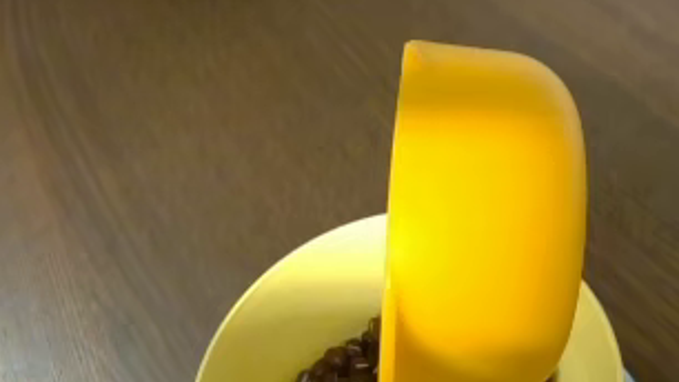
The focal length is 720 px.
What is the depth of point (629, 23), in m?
0.398
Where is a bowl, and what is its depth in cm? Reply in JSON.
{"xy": [307, 305], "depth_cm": 23.7}
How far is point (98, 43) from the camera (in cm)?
49.4
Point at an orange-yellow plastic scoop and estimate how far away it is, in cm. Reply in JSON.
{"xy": [489, 152], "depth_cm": 10.3}
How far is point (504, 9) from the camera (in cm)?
42.7
